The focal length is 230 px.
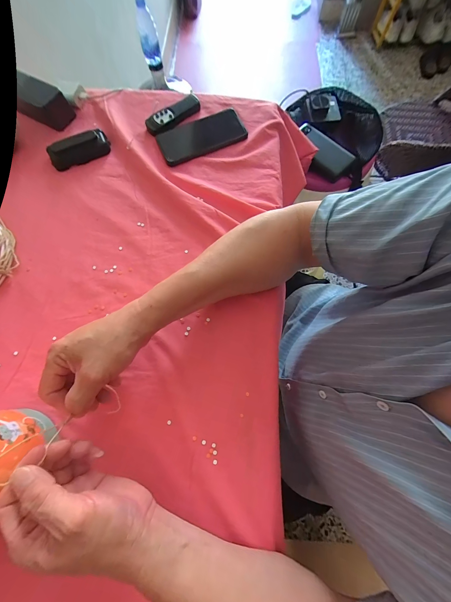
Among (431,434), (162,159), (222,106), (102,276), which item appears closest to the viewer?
(431,434)

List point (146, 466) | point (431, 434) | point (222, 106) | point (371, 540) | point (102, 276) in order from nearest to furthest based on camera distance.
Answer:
point (431, 434) < point (371, 540) < point (146, 466) < point (102, 276) < point (222, 106)

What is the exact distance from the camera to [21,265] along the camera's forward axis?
0.387 meters

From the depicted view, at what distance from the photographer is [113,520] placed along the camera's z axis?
7.79 inches

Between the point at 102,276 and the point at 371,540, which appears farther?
the point at 102,276

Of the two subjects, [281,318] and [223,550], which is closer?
[223,550]

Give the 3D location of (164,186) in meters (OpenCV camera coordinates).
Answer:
(-0.106, -0.197, 0.406)

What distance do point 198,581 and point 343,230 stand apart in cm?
37.5

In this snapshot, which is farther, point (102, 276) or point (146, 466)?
point (102, 276)

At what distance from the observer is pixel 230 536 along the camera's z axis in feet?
0.923

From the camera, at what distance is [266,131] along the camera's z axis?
44.7 centimetres

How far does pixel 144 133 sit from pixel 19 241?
302 millimetres

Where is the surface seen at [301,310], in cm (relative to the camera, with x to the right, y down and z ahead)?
(18.2, 2.4, 55.8)

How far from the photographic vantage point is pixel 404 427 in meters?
0.219

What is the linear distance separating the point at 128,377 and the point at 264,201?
1.172 feet

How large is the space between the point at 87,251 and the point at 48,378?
223 millimetres

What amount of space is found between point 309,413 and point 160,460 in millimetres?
213

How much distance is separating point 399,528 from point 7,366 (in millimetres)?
502

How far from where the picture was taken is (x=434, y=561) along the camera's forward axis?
0.582 feet

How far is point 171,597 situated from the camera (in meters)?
0.204

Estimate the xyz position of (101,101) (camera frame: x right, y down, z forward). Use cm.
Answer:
(-25.1, -40.4, 47.6)

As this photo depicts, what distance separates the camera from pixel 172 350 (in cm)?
34.5

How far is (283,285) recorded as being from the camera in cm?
35.7
